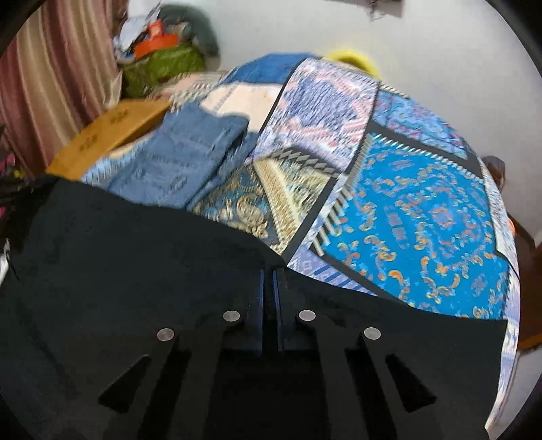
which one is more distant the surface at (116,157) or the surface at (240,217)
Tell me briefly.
The more distant is the surface at (116,157).
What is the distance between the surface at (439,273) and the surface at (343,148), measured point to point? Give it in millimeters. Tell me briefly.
The distance is about 220 millimetres.
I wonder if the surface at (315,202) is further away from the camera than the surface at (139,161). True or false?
false
